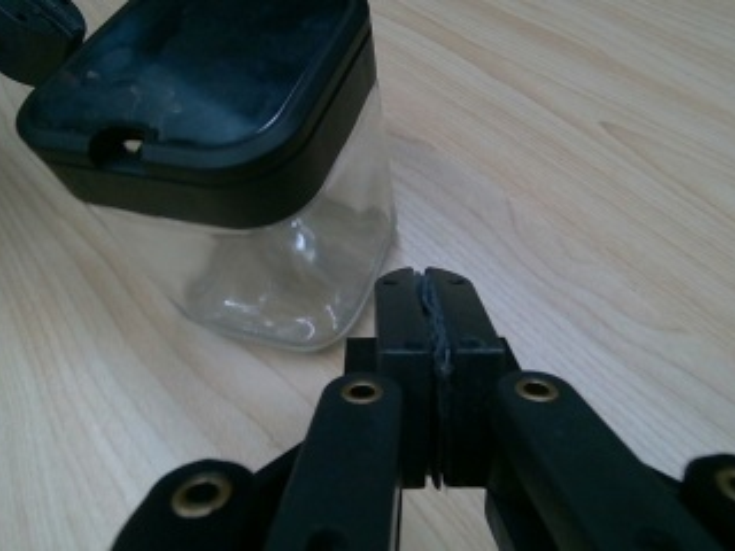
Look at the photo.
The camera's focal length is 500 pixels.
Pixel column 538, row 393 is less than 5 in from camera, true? yes
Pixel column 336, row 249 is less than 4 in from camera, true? no
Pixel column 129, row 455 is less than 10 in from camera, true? yes
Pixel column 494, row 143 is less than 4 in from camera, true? no
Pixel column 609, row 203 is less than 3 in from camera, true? no
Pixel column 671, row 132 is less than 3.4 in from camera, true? no
